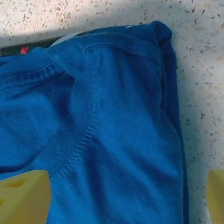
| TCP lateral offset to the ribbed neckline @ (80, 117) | left 1.1 inches |
